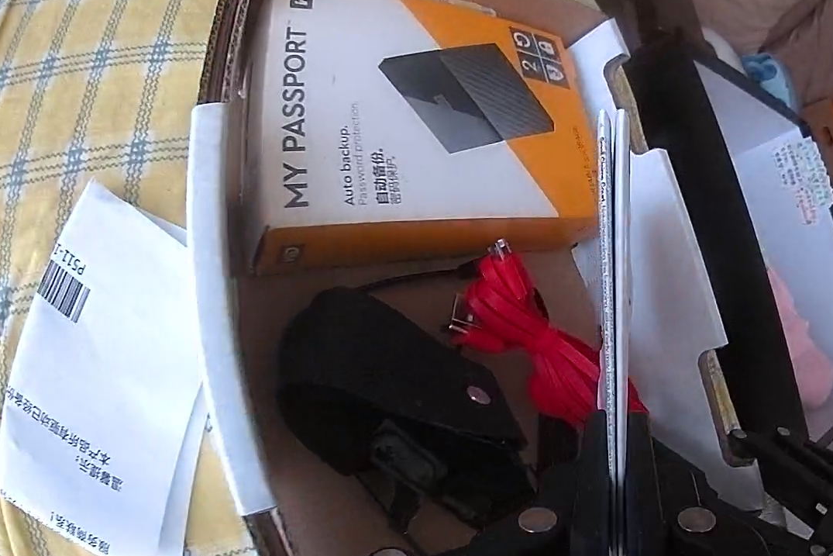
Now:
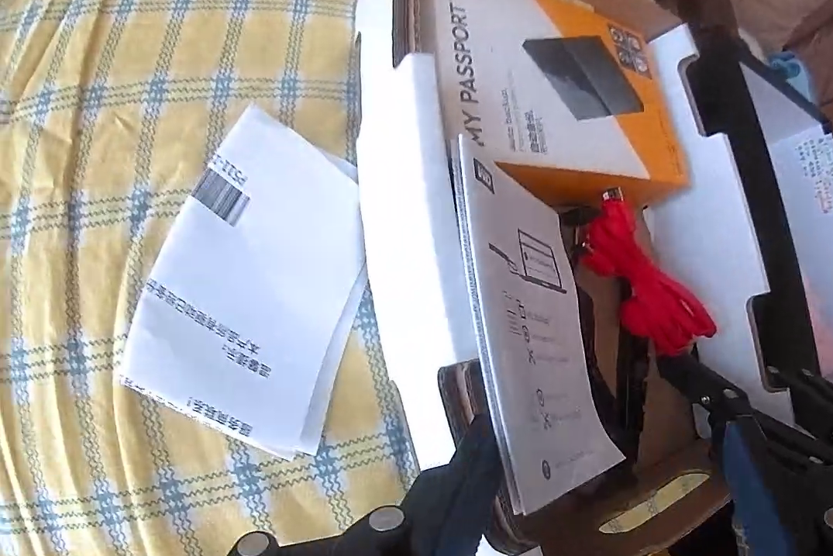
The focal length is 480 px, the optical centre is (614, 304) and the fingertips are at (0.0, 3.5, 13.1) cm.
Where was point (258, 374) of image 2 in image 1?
[110, 487]
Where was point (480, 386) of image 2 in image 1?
[279, 541]
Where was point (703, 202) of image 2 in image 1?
[639, 236]
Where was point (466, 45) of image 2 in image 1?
[299, 77]
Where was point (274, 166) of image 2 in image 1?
[114, 249]
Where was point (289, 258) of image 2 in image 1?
[132, 354]
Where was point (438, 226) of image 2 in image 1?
[209, 334]
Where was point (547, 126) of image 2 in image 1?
[403, 167]
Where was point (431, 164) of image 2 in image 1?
[209, 245]
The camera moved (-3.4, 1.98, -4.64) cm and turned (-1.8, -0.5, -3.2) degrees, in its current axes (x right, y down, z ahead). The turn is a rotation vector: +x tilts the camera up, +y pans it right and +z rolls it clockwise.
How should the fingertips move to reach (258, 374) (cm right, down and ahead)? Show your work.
Same point in image 1: (110, 487)
Lens distortion: too large to triangulate
Depth ≈ 11.7 cm
Right of the camera ≈ -11.0 cm
Down from the camera ≈ 2.1 cm
Offset = (right, down, depth) - fingertips = (-11.0, 2.1, 11.7) - (0.0, 3.5, 13.1) = (-11.0, -1.4, -1.4) cm
Is that point where the fingertips would close? no
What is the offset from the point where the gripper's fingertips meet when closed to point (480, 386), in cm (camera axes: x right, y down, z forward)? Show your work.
Same point in image 1: (279, 541)
Lens distortion: too large to triangulate
Depth ≈ 12.6 cm
Right of the camera ≈ -3.7 cm
Down from the camera ≈ 2.2 cm
Offset = (right, down, depth) - fingertips = (-3.7, 2.2, 12.6) - (0.0, 3.5, 13.1) = (-3.7, -1.3, -0.5) cm
Is that point where the fingertips would close? maybe
